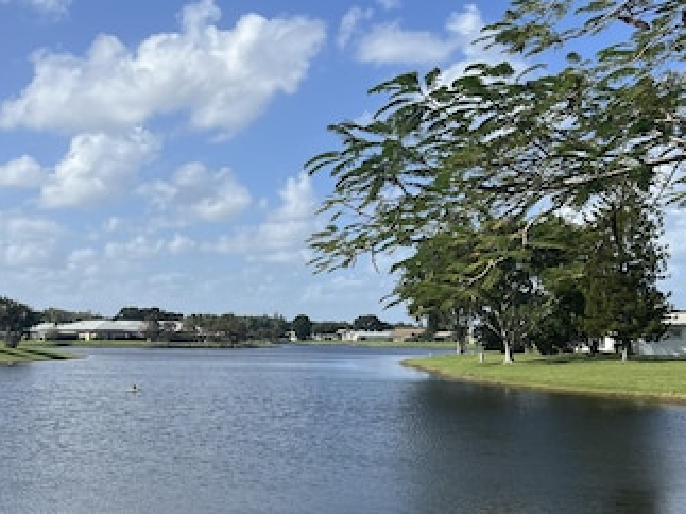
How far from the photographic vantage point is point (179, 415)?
104 feet

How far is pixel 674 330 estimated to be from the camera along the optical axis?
232 feet

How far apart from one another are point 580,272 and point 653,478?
1394 cm

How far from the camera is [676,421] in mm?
30249

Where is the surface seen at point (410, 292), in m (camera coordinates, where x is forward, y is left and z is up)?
(5.46, -0.40, -0.22)

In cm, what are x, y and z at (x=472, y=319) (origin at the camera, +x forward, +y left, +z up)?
(7382, -1037, -522)

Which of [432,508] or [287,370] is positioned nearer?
[432,508]

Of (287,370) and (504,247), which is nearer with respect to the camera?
(504,247)

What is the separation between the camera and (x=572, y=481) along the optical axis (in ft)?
57.8

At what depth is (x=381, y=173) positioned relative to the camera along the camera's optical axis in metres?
5.24

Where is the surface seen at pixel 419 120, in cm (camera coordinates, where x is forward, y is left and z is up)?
(516, -42, 78)

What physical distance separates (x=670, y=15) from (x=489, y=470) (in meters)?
14.7

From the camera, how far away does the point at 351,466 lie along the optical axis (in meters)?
19.5

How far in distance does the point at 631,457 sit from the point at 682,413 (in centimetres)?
1368

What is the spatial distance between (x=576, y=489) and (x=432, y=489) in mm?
2614

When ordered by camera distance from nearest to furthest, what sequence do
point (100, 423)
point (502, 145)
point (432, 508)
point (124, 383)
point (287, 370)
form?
point (502, 145)
point (432, 508)
point (100, 423)
point (124, 383)
point (287, 370)

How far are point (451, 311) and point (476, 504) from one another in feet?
32.0

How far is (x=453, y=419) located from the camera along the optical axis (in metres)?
30.2

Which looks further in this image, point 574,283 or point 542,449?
point 542,449

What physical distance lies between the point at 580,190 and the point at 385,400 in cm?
3430

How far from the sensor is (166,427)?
2730 cm

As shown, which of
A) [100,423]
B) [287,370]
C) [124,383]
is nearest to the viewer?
[100,423]

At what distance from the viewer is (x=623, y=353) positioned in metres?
63.7
